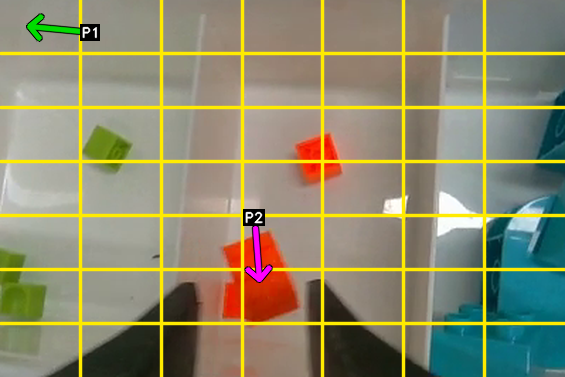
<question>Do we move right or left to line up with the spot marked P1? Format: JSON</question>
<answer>{"result": "left"}</answer>
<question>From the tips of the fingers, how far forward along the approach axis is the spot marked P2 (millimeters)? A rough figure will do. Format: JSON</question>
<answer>{"result_mm": 12}</answer>
